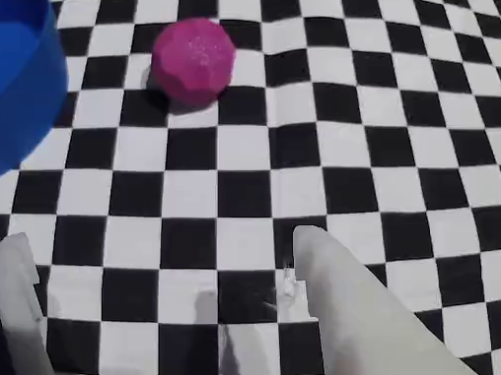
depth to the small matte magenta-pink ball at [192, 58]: 7.7 in
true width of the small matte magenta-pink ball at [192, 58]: 1.2 in
